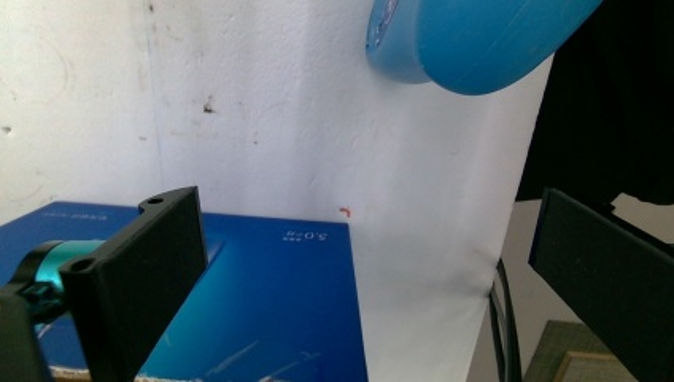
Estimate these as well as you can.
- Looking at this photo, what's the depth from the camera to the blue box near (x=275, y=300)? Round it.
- About 19 centimeters.
